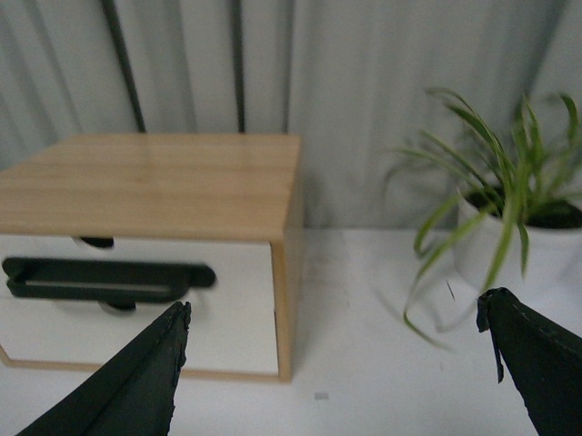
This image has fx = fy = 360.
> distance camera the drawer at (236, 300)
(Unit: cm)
~34.2cm
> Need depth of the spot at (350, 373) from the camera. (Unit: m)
~0.422m
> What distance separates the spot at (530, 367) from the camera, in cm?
~8.3cm
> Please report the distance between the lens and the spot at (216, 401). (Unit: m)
~0.396m
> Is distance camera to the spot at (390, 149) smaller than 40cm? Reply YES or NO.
NO
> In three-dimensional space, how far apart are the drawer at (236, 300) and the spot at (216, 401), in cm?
~13.8cm
